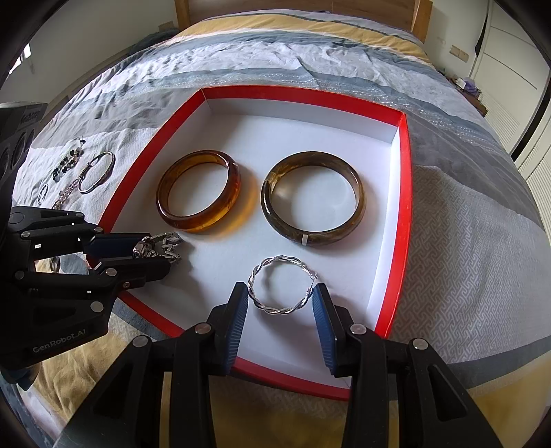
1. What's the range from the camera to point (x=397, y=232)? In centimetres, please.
Approximately 12 centimetres.
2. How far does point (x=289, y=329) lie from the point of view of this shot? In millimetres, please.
Approximately 117 millimetres.
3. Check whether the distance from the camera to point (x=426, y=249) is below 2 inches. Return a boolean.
False
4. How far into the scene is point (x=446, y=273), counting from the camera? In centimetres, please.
Approximately 12 centimetres.
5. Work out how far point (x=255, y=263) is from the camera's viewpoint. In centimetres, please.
Approximately 14 centimetres.
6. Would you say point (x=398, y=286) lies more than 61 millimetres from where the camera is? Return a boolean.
True
